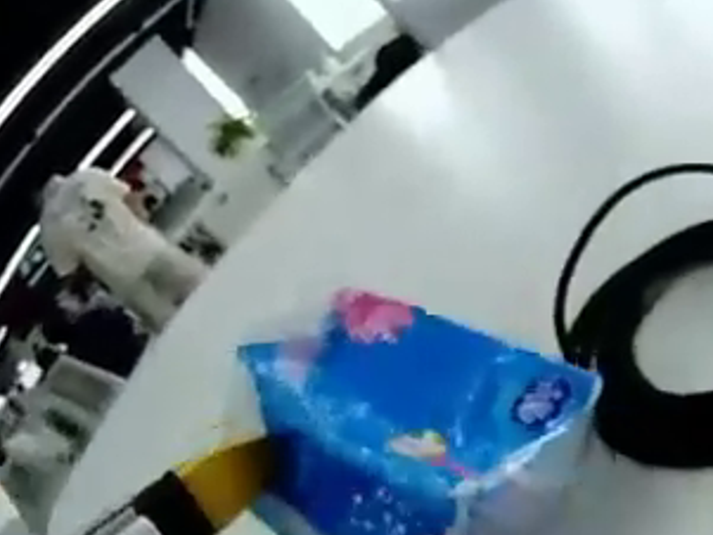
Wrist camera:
1. How far is point (103, 129) away from point (216, 102) in mm? A rough figure will do. Don't use digits.
One thousand three hundred fifty-one millimetres.
2. Quick one: depth of point (216, 102) in mm? A rough figure will do. Don't use digits.
Five thousand three hundred twenty-nine millimetres.
3. So how far away from us is point (470, 413) in this picture in mm? A rough figure will do. Don't use digits.
One hundred forty-one millimetres.
4. How far is point (114, 95) from me, looking through this camera in mm? A rough figure will do. Don't use digits.
Five thousand forty-three millimetres.
5. Find the depth of point (567, 102). Give it in mm. A rough figure will do. Don't use digits.
Three hundred seventy-six millimetres.
6. Which one is deeper in the image, point (103, 129) or point (538, 469)?
Point (103, 129).
7. what is distance of point (681, 500) to the camera
Give it in mm. A rough figure will do. Don't use digits.
One hundred twelve millimetres.
